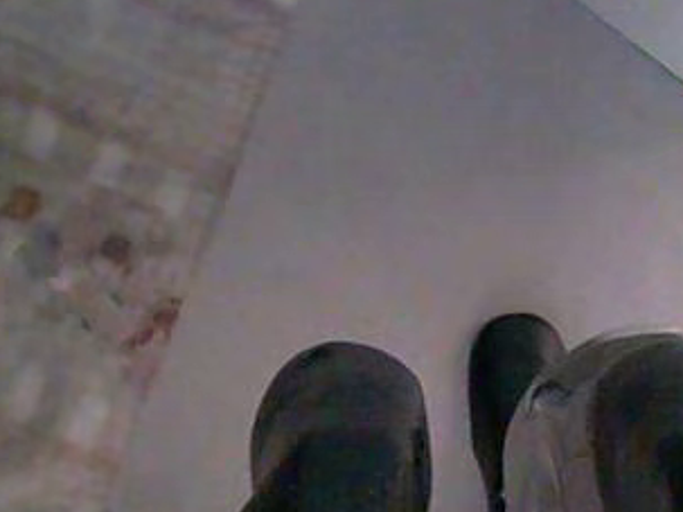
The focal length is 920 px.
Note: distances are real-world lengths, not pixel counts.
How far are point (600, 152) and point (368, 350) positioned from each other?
21.36 inches

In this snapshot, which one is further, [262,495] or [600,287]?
[600,287]

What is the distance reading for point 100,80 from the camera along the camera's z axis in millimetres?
663

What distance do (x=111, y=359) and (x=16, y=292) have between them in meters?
0.080

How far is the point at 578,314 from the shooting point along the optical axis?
60.3 cm

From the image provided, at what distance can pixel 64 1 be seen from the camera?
67.0cm

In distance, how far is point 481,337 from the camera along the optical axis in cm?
60.9

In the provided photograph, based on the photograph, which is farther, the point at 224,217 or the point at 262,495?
the point at 224,217

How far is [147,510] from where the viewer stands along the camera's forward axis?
2.118ft

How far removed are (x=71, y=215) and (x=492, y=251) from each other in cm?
29.0

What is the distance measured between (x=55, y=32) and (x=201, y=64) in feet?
0.340

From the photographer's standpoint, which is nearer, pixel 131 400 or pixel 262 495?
pixel 262 495

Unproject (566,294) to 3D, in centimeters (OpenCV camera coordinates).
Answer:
(15.1, 2.5, 60.5)

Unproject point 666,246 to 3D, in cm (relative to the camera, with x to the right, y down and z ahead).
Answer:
(21.7, -0.7, 59.7)

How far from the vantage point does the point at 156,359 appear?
2.130ft

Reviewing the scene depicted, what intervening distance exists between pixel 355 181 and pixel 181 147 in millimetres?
121

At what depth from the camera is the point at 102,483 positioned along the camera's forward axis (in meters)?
0.651

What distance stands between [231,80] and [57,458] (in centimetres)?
28.9

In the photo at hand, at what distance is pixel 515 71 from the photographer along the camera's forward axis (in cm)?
61.9

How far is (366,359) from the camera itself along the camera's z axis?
0.094 metres

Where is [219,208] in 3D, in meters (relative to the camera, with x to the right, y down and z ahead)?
(-0.081, -0.031, 0.647)
